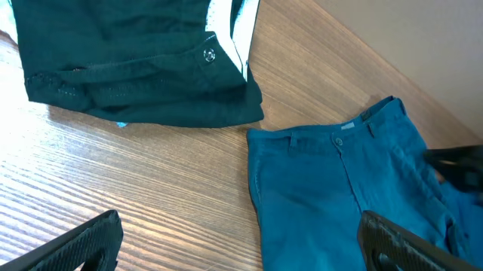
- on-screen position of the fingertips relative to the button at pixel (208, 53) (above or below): below
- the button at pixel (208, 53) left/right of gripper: left
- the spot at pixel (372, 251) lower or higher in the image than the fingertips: lower
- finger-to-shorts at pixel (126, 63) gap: 19.8 cm
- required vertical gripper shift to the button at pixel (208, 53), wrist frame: 3.5 cm up
